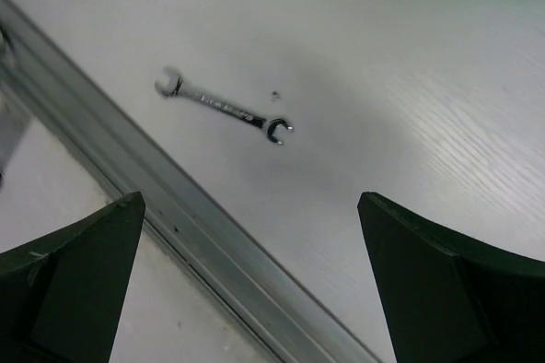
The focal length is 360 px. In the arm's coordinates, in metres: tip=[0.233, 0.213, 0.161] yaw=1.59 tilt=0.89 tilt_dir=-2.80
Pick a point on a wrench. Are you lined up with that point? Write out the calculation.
Wrench: at (178, 87)
Going straight down, the gripper lands at: (325, 167)
Error right in the picture ≈ -0.145 m
Error up in the picture ≈ 0.077 m
Picture right, in the arm's axes = (cos(yaw), sin(yaw)) = (cos(1.59), sin(1.59)) = (-0.019, 1.000)
Picture up, in the arm's axes = (-sin(yaw), cos(yaw)) = (-1.000, -0.019)
Move = error right · picture right + error up · picture up = -0.145 · (-0.019, 1.000) + 0.077 · (-1.000, -0.019) = (-0.074, -0.146) m
Goal = tip + move = (0.233, 0.213) + (-0.074, -0.146) = (0.159, 0.067) m
Length of the move = √((-0.074)² + (-0.146)²) = 0.164 m
Lined up (within 0.02 m)? 0.164 ≥ 0.02, so no
